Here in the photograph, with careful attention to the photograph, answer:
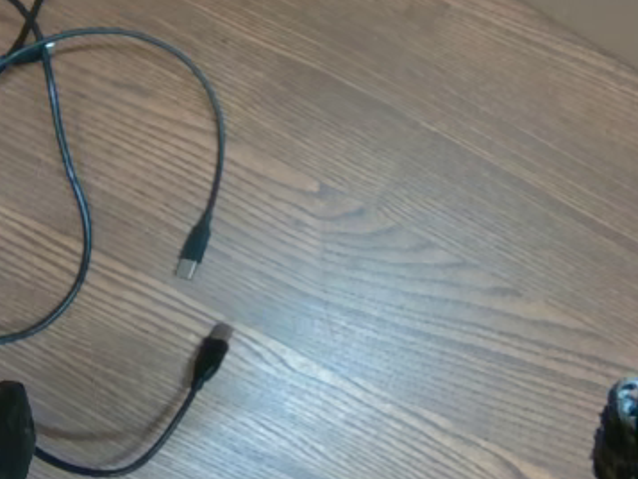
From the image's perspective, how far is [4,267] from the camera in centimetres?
38.9

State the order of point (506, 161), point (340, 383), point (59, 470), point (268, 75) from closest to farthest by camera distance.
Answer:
point (59, 470) → point (340, 383) → point (268, 75) → point (506, 161)

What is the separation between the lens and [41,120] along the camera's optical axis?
41.2 cm

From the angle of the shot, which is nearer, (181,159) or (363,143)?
(181,159)

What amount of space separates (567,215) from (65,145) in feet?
1.339

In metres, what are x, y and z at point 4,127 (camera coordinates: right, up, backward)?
(-0.222, 0.079, -0.405)

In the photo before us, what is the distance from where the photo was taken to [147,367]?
1.310 feet

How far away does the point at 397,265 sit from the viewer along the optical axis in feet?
1.493

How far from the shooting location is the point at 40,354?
385mm

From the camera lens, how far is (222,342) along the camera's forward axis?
1.352ft

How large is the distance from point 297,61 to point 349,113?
2.35 inches

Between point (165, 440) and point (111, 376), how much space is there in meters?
0.056

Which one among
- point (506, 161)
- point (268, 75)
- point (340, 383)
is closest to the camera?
point (340, 383)

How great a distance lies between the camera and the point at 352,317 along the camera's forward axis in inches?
17.28

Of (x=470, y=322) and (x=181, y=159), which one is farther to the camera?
(x=470, y=322)

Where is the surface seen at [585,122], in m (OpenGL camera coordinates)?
(0.243, 0.107, -0.523)

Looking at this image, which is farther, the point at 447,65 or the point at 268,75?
the point at 447,65

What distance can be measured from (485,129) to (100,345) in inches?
13.77

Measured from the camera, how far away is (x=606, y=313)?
49.1 cm

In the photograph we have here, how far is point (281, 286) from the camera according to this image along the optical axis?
0.431m

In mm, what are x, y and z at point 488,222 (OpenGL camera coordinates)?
(141, 14, -480)

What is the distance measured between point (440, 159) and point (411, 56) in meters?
0.095

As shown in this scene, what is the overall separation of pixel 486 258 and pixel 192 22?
0.303 metres
